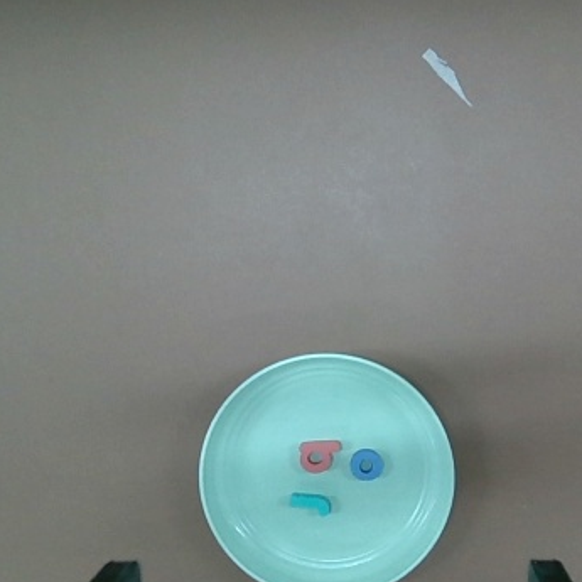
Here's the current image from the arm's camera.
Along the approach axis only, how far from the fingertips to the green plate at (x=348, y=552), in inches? The green plate at (x=348, y=552) is 13.9 in ahead.
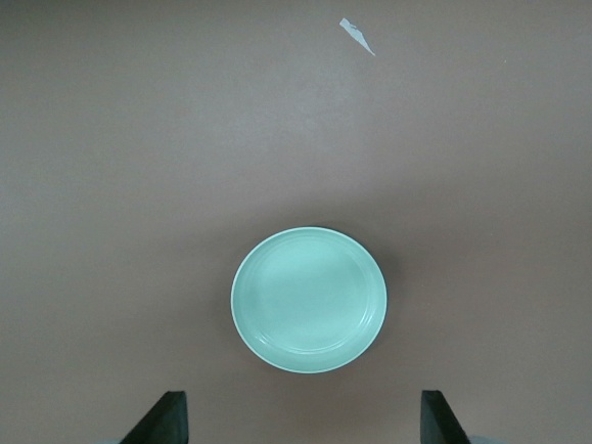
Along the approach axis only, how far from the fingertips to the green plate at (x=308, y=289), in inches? The green plate at (x=308, y=289) is 14.0 in ahead.
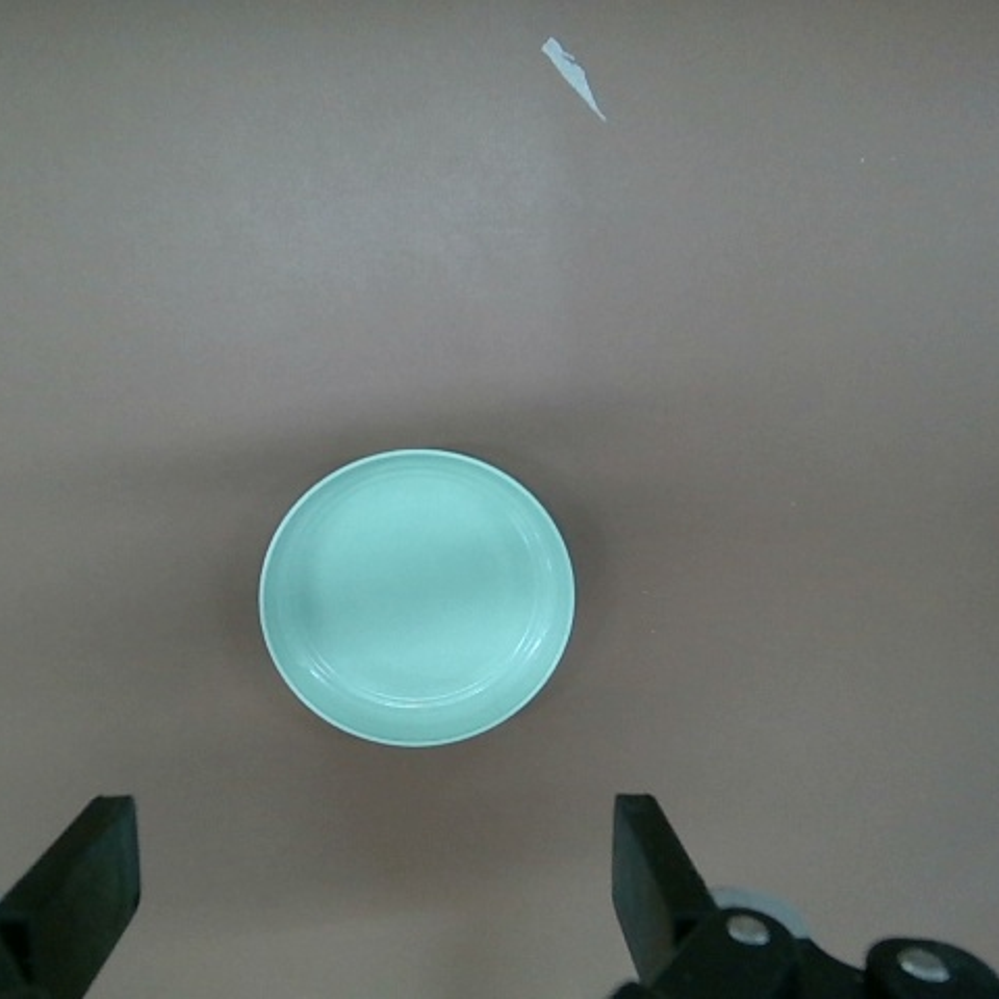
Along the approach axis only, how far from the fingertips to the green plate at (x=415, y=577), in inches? The green plate at (x=415, y=577) is 14.2 in ahead.
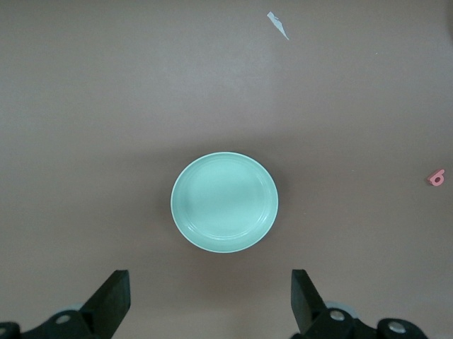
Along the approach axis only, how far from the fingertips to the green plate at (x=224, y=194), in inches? The green plate at (x=224, y=194) is 14.1 in ahead.
